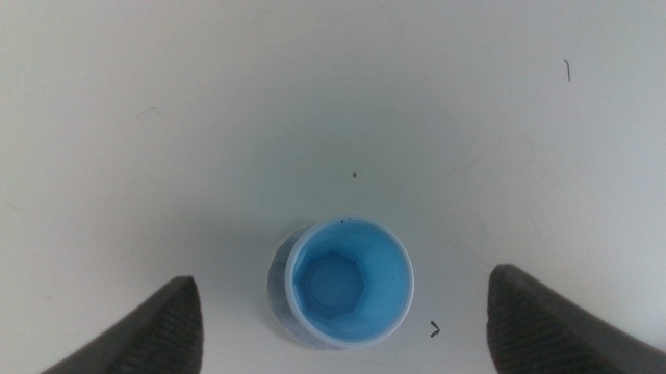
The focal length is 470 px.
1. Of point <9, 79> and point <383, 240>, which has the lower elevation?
Point <9, 79>.
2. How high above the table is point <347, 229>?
Approx. 5.5 cm.
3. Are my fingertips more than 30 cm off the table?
No.
